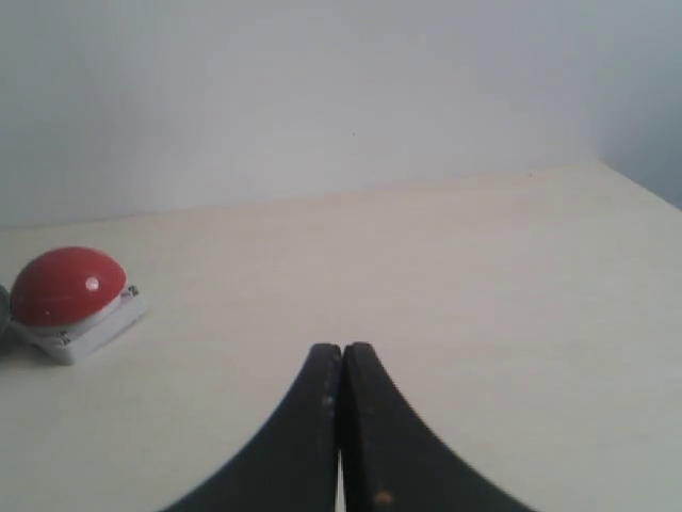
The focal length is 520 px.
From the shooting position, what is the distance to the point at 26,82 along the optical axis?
0.594 meters

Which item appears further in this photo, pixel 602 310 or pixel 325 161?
pixel 325 161

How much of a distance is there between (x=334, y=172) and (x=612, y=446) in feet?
1.494

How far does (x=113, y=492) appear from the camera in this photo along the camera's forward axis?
32.4cm

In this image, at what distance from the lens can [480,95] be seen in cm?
65.9

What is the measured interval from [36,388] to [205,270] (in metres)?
0.189

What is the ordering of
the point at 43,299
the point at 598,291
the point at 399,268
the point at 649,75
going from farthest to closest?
the point at 649,75, the point at 399,268, the point at 598,291, the point at 43,299

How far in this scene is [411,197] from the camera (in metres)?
0.677

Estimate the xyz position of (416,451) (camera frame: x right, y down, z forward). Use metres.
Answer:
(0.011, 0.030, 0.075)

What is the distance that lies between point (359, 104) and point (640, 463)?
0.471 m

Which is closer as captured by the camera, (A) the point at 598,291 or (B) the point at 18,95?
(A) the point at 598,291

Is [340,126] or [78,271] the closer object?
[78,271]

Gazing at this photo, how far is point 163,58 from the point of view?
1.953ft

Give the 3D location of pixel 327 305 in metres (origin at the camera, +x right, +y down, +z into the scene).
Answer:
(-0.010, 0.064, 0.480)

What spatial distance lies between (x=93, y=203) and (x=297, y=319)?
367 millimetres

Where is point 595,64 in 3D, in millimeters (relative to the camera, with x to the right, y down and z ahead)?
(316, -212, 655)

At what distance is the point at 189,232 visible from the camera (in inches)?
25.18

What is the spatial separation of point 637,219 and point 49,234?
69.6cm

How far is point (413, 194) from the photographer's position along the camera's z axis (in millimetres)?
686

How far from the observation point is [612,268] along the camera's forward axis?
1.647 feet

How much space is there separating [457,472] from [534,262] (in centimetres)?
48.2

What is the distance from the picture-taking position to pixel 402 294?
19.17 inches

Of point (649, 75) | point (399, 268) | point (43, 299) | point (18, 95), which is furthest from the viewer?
point (649, 75)
